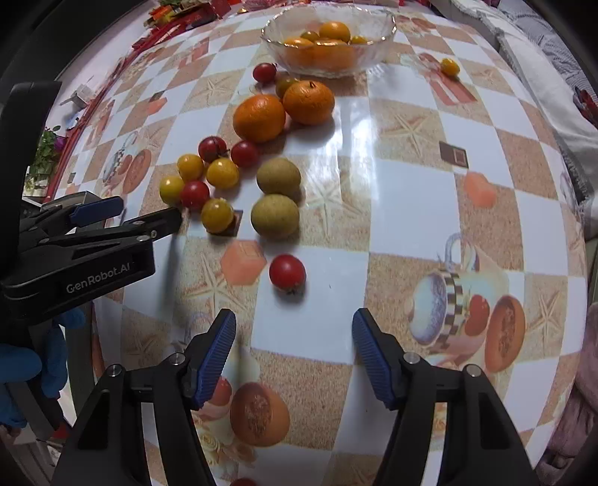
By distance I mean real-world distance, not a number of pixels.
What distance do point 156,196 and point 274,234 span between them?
124 mm

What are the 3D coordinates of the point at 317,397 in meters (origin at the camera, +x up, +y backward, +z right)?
(-0.085, -0.118, 0.014)

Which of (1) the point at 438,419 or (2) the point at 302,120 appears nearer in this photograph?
(1) the point at 438,419

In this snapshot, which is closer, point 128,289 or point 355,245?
point 355,245

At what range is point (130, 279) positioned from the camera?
92 mm

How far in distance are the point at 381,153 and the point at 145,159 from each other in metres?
0.22

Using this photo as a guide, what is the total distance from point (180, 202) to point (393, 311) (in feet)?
0.55

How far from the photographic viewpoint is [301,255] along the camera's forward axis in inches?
5.39

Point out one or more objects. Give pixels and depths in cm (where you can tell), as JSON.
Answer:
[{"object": "glass bowl", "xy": [381, 36]}, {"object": "lone red tomato", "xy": [286, 271], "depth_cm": 12.0}]

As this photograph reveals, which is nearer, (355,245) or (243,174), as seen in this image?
(355,245)

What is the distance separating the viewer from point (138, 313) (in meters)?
0.15

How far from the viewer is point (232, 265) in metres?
0.14

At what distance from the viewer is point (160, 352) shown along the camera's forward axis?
0.14 meters

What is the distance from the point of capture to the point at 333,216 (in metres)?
0.14

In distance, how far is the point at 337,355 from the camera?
121 mm

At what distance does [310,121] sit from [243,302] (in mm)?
131

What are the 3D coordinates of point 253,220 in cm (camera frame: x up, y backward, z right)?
(2.0, -12.7, -2.2)

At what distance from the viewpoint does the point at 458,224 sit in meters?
0.12
